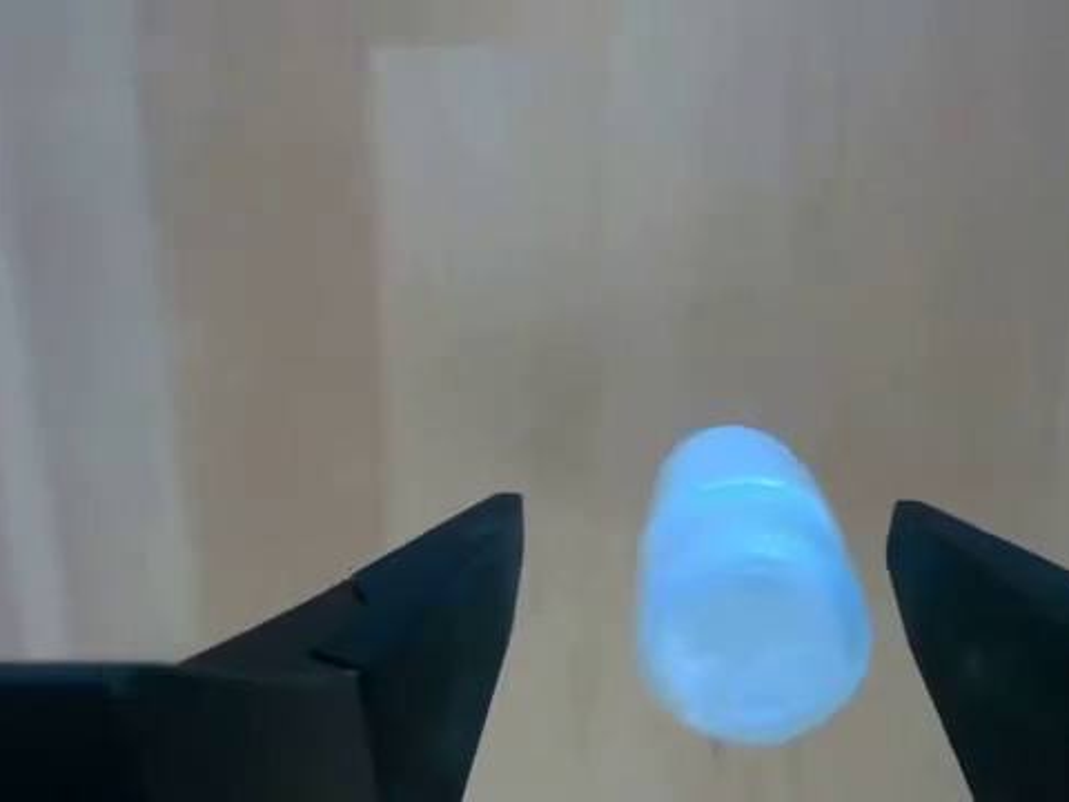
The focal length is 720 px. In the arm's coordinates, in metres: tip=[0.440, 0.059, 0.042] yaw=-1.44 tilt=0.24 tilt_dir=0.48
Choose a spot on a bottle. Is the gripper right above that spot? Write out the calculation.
Bottle: at (749, 584)
Going straight down, the gripper lands at: (709, 533)
Error right in the image: about 0.005 m
Error up in the image: about -0.001 m
Image right, in the arm's axes = (cos(yaw), sin(yaw)) = (cos(-1.44), sin(-1.44)) = (0.130, -0.991)
Image up, in the arm's axes = (-sin(yaw), cos(yaw)) = (0.991, 0.130)
Move = error right * image right + error up * image up = 0.005 * (0.130, -0.991) + (-0.001) * (0.991, 0.130) = (0.000, -0.005) m
Goal = tip + move = (0.440, 0.059) + (0.000, -0.005) = (0.440, 0.054) m
Length of the move = sqrt(0.000^2 + (-0.005)^2) = 0.005 m
Lined up (within 0.02 m)? 0.005 < 0.02, so yes
